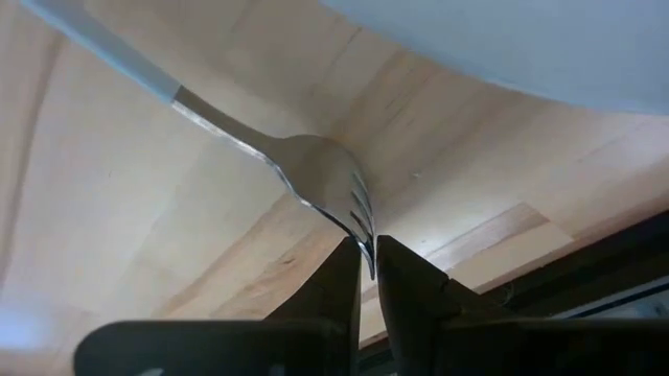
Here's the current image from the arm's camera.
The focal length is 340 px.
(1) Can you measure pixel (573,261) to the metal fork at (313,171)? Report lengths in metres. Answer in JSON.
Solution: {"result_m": 0.119}
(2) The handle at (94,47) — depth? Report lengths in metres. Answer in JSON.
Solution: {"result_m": 0.067}
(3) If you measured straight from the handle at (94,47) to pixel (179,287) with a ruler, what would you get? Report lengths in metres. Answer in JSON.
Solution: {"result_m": 0.108}
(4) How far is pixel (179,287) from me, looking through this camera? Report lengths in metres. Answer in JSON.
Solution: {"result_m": 0.147}
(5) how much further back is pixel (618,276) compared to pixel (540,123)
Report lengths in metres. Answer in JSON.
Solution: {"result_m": 0.036}
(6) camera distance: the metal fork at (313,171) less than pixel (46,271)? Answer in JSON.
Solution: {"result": true}
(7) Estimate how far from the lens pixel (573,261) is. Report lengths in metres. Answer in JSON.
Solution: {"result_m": 0.139}
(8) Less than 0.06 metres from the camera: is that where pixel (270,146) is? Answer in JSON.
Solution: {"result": false}
